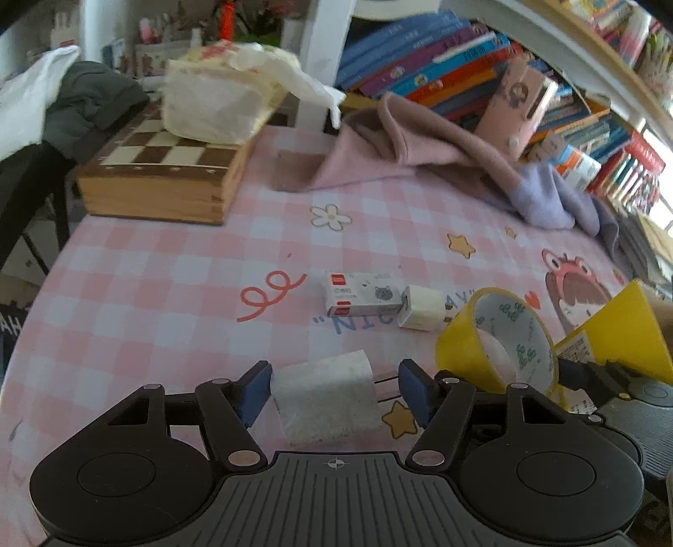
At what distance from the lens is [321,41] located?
0.943 ft

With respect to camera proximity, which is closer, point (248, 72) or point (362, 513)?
point (362, 513)

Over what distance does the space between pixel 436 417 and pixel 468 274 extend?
9.37 inches

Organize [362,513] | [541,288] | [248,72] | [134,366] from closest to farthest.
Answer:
[362,513]
[134,366]
[248,72]
[541,288]

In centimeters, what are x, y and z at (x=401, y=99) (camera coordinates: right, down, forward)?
(7.7, -23.3, 32.8)

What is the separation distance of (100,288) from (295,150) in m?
0.260

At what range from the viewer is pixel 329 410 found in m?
0.135

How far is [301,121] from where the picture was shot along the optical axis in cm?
37.7

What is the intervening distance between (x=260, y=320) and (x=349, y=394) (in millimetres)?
96

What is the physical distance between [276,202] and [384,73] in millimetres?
296

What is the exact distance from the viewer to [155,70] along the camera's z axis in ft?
1.259

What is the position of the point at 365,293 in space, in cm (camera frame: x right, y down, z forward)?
(2.0, 0.1, 22.5)

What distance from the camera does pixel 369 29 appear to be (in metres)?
0.344

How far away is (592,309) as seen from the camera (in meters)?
0.321

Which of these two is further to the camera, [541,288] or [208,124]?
[541,288]

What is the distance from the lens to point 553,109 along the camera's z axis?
391 millimetres

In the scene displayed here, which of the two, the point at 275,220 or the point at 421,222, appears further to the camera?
the point at 421,222

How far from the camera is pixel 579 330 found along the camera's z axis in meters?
0.218

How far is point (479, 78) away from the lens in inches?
14.54

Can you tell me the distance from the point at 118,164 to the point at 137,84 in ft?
0.700

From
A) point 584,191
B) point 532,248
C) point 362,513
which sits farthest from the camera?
point 584,191

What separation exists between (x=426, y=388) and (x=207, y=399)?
2.95 inches

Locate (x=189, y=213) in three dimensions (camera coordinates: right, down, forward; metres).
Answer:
(-0.123, -0.064, 0.234)
